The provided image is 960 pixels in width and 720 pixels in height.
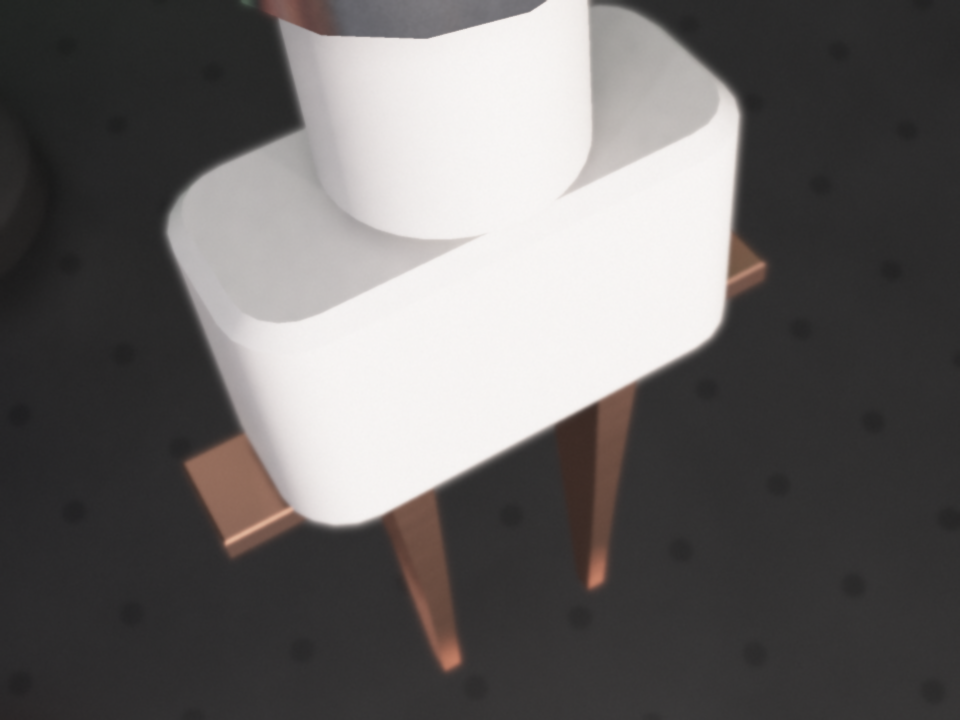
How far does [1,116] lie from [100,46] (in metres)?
0.07

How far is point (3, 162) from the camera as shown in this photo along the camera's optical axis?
55.4 centimetres

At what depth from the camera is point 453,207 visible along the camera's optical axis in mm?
207

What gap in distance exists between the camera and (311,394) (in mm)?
217

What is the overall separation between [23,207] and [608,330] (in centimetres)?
38.1

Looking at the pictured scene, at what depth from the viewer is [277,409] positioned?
222mm

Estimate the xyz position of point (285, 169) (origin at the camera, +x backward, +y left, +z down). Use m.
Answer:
(-0.229, 0.033, -0.032)

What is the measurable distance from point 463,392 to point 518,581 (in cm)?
30.7

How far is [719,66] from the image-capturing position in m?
0.61

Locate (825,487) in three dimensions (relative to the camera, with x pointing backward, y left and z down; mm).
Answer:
(-544, -139, 51)

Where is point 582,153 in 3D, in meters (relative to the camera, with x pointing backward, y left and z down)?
(-0.217, -0.016, -0.033)

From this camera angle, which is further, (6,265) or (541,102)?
(6,265)

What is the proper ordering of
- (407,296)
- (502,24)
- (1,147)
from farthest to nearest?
(1,147)
(407,296)
(502,24)

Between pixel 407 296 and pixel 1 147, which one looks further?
pixel 1 147

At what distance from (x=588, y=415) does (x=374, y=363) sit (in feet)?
0.29

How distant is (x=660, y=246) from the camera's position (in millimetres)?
237

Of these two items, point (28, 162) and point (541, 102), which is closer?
point (541, 102)

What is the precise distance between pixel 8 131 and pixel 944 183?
39.7 centimetres

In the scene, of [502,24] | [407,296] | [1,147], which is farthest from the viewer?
[1,147]

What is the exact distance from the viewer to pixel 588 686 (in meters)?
0.52

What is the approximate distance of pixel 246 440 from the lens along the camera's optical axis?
26.6 cm

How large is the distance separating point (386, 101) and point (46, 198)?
1.403 feet

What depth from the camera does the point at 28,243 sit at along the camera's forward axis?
0.57 m
